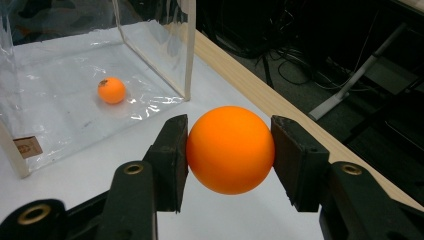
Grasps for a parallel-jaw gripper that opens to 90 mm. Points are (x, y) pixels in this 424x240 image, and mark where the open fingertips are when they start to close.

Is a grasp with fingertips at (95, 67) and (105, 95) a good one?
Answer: No

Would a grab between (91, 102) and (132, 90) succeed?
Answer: Yes

